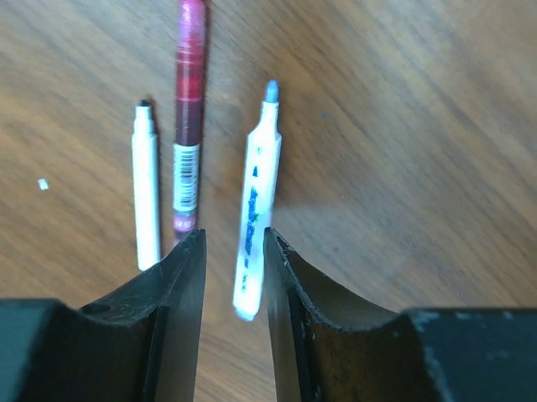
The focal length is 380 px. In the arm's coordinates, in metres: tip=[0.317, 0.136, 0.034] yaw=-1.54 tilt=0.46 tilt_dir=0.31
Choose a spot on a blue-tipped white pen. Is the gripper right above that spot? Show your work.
Blue-tipped white pen: at (258, 205)
Where the gripper would land: (237, 219)
Error right in the image ~ 0.009 m
Error up in the image ~ 0.009 m
Image right, in the arm's axes = (cos(yaw), sin(yaw)) = (cos(-1.54), sin(-1.54)) = (0.031, -1.000)
Image up, in the arm's axes = (-sin(yaw), cos(yaw)) = (1.000, 0.031)
Move = error right * image right + error up * image up = 0.009 * (0.031, -1.000) + 0.009 * (1.000, 0.031) = (0.009, -0.009) m
Goal = tip + move = (0.317, 0.136) + (0.009, -0.009) = (0.326, 0.127) m
Length of the move = sqrt(0.009**2 + (-0.009)**2) = 0.013 m
Lined up (within 0.02 m)? 0.013 < 0.02, so yes
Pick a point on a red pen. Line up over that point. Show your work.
Red pen: at (188, 99)
Where the gripper would land: (237, 219)
Error right in the image ~ -0.018 m
Error up in the image ~ 0.052 m
Image right, in the arm's axes = (cos(yaw), sin(yaw)) = (cos(-1.54), sin(-1.54)) = (0.031, -1.000)
Image up, in the arm's axes = (-sin(yaw), cos(yaw)) = (1.000, 0.031)
Move = error right * image right + error up * image up = -0.018 * (0.031, -1.000) + 0.052 * (1.000, 0.031) = (0.051, 0.020) m
Goal = tip + move = (0.317, 0.136) + (0.051, 0.020) = (0.368, 0.156) m
Length of the move = sqrt(0.051**2 + 0.020**2) = 0.055 m
Lined up before the move (within 0.02 m)? 0.055 >= 0.02, so no
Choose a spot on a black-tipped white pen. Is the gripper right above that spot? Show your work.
Black-tipped white pen: at (144, 187)
Where the gripper would land: (237, 219)
Error right in the image ~ -0.040 m
Error up in the image ~ 0.013 m
Image right, in the arm's axes = (cos(yaw), sin(yaw)) = (cos(-1.54), sin(-1.54)) = (0.031, -1.000)
Image up, in the arm's axes = (-sin(yaw), cos(yaw)) = (1.000, 0.031)
Move = error right * image right + error up * image up = -0.040 * (0.031, -1.000) + 0.013 * (1.000, 0.031) = (0.012, 0.040) m
Goal = tip + move = (0.317, 0.136) + (0.012, 0.040) = (0.329, 0.176) m
Length of the move = sqrt(0.012**2 + 0.040**2) = 0.042 m
Lined up (within 0.02 m)? 0.042 >= 0.02, so no
